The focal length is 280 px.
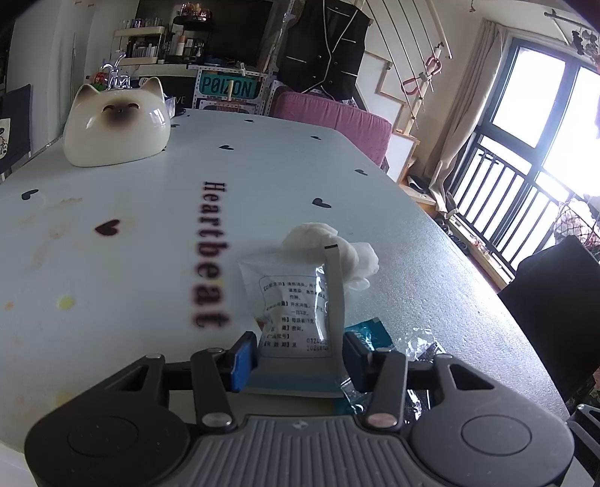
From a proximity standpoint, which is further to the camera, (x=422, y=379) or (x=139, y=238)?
(x=139, y=238)

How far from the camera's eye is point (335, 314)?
149mm

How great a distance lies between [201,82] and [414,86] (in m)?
1.396

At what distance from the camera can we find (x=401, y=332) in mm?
212

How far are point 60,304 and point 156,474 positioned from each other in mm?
175

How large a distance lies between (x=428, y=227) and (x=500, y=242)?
2201 millimetres

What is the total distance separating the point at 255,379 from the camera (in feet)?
0.421

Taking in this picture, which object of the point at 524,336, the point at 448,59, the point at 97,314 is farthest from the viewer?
the point at 448,59

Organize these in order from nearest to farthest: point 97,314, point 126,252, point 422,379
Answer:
point 422,379
point 97,314
point 126,252

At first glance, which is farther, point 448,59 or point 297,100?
point 448,59

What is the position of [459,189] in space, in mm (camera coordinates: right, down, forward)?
(1552, -801, 2301)

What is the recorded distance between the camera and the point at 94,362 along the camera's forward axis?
0.416ft

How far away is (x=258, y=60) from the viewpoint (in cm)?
142.5

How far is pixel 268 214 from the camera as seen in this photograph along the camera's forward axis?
29.5 centimetres

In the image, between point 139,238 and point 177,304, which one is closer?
point 177,304

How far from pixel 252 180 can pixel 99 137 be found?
0.742 feet

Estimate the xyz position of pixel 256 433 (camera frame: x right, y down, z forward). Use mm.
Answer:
(-9, 36, 55)

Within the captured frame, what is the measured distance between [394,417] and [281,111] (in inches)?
62.43

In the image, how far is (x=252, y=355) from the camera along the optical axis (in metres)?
0.121

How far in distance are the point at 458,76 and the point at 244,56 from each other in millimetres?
1896

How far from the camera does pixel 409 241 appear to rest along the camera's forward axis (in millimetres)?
339

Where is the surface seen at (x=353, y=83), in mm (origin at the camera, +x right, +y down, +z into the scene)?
(323, -1122, 1369)

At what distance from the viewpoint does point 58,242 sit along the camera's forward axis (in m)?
0.182
